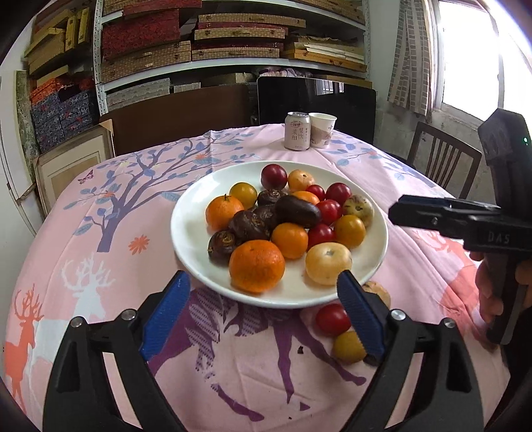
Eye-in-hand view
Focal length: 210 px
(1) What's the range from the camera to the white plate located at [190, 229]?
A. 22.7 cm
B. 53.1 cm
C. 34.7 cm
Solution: A
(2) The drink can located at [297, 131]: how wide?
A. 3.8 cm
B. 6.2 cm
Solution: B
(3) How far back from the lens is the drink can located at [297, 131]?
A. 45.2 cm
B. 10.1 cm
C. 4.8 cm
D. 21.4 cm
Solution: A
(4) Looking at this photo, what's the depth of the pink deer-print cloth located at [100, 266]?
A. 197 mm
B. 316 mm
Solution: A
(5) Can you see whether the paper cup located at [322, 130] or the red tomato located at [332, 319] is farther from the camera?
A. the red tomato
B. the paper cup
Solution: B
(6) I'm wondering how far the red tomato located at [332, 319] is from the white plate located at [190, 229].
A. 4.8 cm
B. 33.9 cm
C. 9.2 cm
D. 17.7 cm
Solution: D
